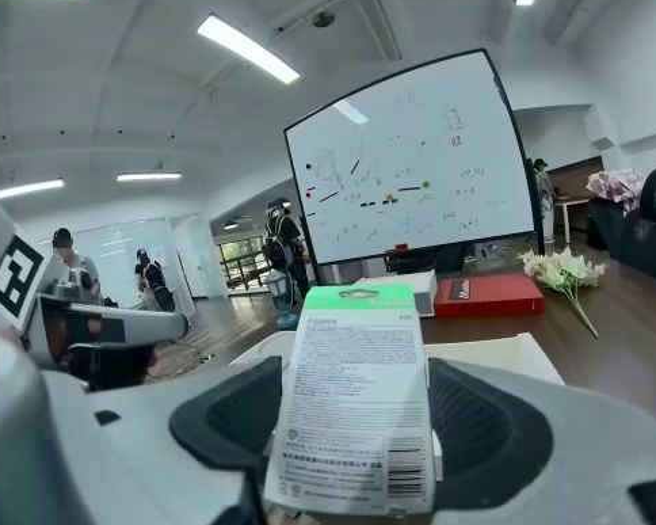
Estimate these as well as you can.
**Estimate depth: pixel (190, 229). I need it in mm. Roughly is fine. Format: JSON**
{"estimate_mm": 4908}

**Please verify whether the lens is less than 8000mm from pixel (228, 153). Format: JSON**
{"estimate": true}

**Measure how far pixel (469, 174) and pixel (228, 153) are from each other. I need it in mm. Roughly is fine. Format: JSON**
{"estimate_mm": 4995}

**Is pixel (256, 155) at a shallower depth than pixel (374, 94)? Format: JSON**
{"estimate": false}

